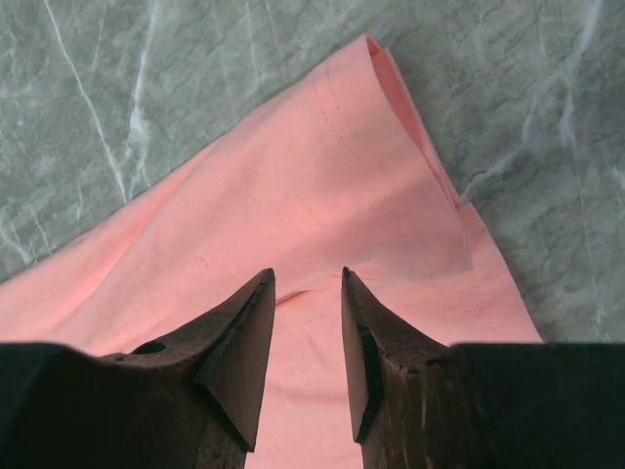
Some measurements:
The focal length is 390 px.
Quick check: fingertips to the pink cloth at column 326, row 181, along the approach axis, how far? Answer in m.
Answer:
0.05 m
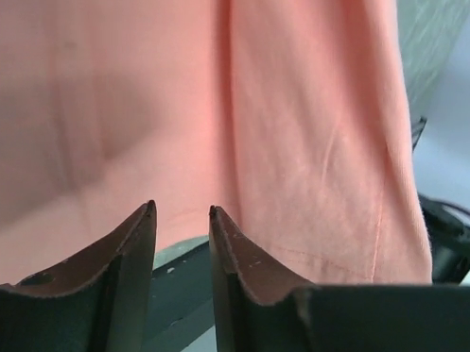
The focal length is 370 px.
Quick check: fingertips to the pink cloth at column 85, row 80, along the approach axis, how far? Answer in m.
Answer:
0.04 m
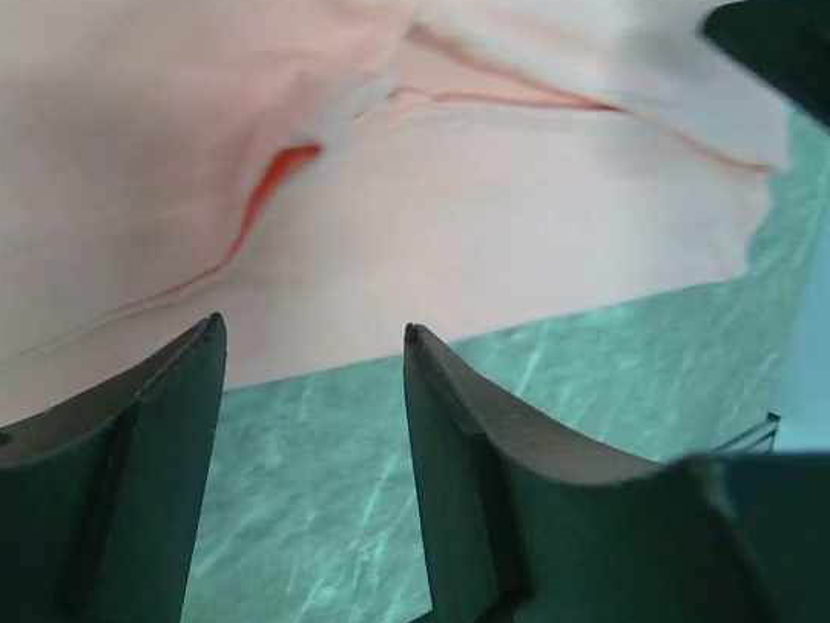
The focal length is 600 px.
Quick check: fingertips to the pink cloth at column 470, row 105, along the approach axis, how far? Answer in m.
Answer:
0.14 m
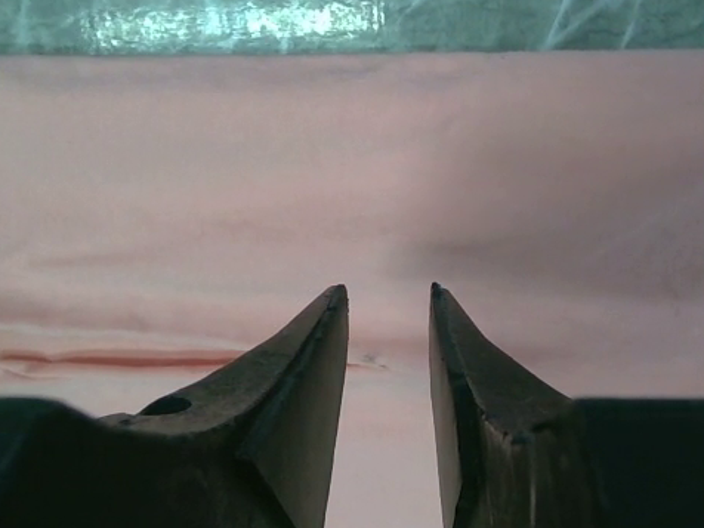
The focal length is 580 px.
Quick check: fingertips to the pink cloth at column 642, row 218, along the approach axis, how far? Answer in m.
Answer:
0.04 m
